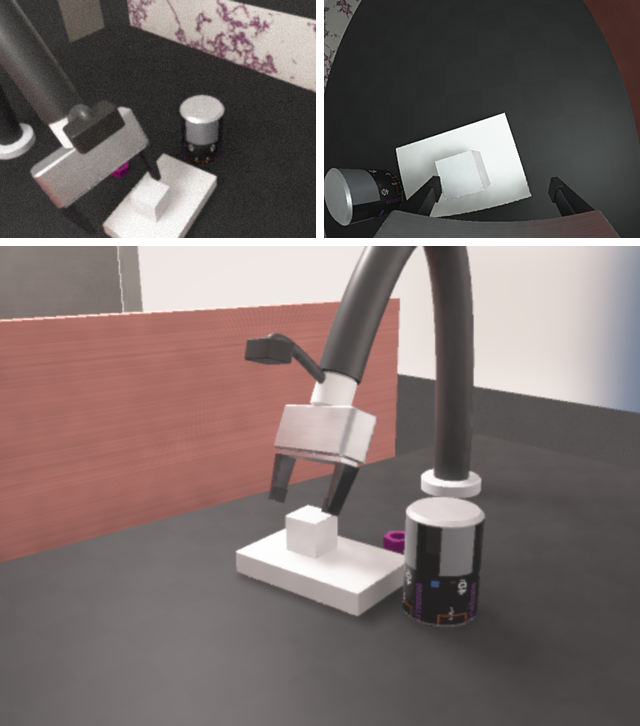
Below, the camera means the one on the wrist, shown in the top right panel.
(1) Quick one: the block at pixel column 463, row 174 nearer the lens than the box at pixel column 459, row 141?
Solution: yep
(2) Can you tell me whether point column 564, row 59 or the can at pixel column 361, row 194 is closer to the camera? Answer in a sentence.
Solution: The can at pixel column 361, row 194 is the nearer one.
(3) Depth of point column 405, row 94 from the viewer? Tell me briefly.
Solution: About 27.8 centimetres.
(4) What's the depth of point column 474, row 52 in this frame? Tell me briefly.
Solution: 26.8 centimetres.
